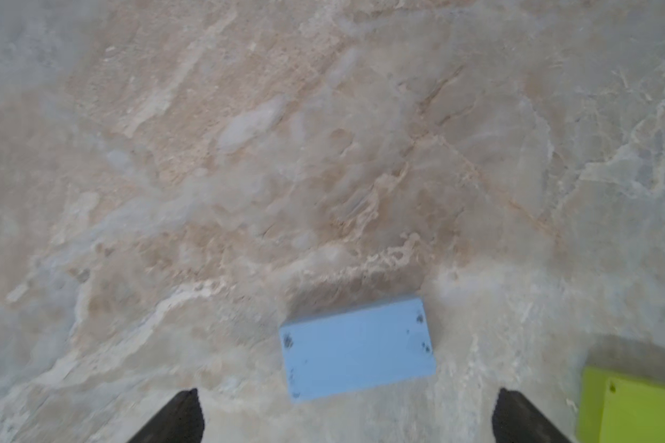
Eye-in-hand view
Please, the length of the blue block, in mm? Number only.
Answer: 60
